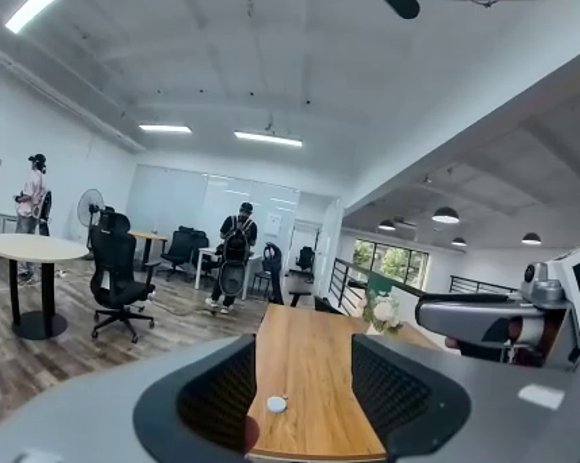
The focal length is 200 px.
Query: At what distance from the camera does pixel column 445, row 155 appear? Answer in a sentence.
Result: From the lens, pixel column 445, row 155 is about 1.38 m away.
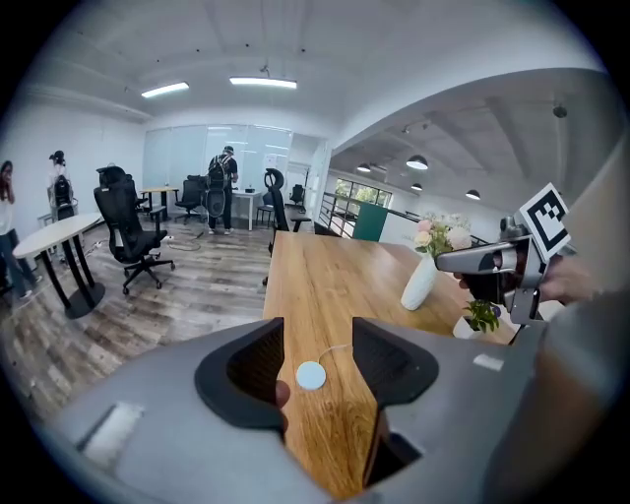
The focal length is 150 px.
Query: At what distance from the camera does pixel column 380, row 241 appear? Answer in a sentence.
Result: From the lens, pixel column 380, row 241 is about 1.45 m away.
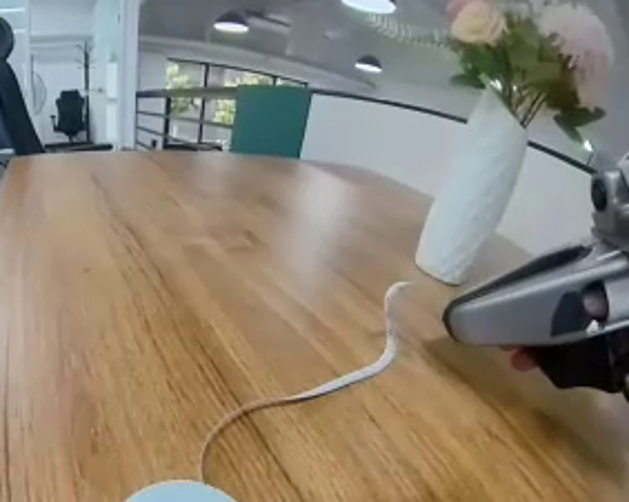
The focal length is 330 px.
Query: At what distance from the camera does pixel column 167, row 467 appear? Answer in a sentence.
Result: From the lens, pixel column 167, row 467 is about 0.10 m away.
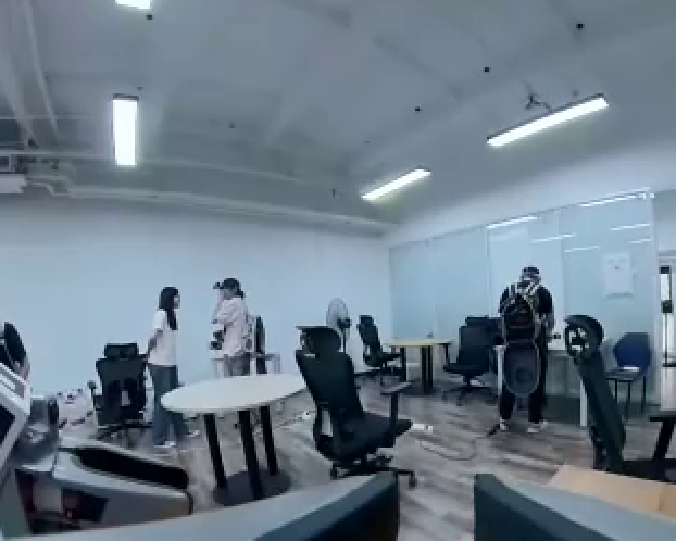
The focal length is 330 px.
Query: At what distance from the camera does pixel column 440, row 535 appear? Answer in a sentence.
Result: From the lens, pixel column 440, row 535 is about 1.31 m away.
